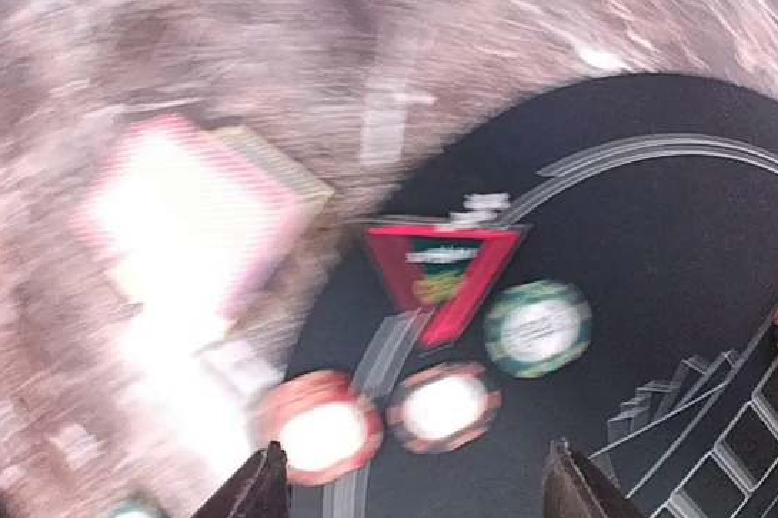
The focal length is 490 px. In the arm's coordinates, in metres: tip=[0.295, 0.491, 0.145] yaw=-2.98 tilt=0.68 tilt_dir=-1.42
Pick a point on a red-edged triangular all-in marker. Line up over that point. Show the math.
Red-edged triangular all-in marker: pixel (438, 268)
Where the gripper would land: (416, 402)
Gap right in the image ≈ 0.011 m
Gap up in the image ≈ 0.063 m
Image right, in the arm's axes = (cos(yaw), sin(yaw)) = (cos(-2.98), sin(-2.98)) = (-0.987, -0.161)
Image up, in the arm's axes = (-sin(yaw), cos(yaw)) = (0.161, -0.987)
Move = gap right · image right + gap up · image up = 0.011 · (-0.987, -0.161) + 0.063 · (0.161, -0.987) = (-0.001, -0.064) m
Target = tip + move = (0.295, 0.491) + (-0.001, -0.064) = (0.294, 0.427) m
Distance to move = √((-0.001)² + (-0.064)²) = 0.064 m
Lined up before the move (within 0.02 m)? 0.064 ≥ 0.02, so no
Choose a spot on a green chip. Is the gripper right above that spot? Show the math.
Green chip: pixel (540, 321)
Where the gripper would land: (416, 402)
Gap right in the image ≈ 0.058 m
Gap up in the image ≈ 0.036 m
Image right, in the arm's axes = (cos(yaw), sin(yaw)) = (cos(-2.98), sin(-2.98)) = (-0.987, -0.161)
Image up, in the arm's axes = (-sin(yaw), cos(yaw)) = (0.161, -0.987)
Move = gap right · image right + gap up · image up = 0.058 · (-0.987, -0.161) + 0.036 · (0.161, -0.987) = (-0.051, -0.045) m
Target = tip + move = (0.295, 0.491) + (-0.051, -0.045) = (0.244, 0.446) m
Distance to move = √((-0.051)² + (-0.045)²) = 0.068 m
Lined up (within 0.02 m)? 0.068 ≥ 0.02, so no
